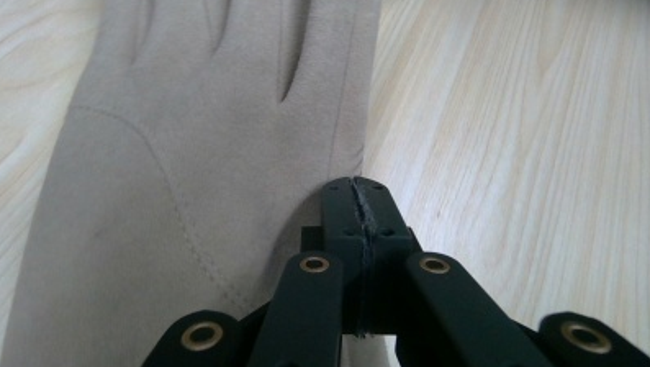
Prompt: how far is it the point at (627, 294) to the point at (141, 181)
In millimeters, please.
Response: roughly 184 millimeters

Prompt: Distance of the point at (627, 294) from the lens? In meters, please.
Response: roughly 0.142 meters

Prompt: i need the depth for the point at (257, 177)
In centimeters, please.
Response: roughly 10.8 centimeters

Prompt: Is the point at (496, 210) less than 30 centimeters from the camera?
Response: yes

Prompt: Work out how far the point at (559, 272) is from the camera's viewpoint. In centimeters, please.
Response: roughly 13.9 centimeters

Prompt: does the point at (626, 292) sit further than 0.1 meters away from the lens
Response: yes

